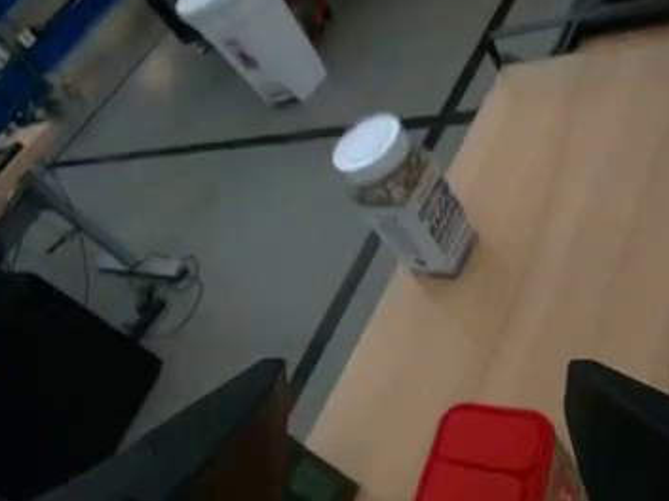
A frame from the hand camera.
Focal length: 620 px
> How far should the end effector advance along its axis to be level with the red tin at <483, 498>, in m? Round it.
0.08
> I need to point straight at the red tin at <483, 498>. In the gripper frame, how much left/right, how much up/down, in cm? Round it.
right 3, down 9
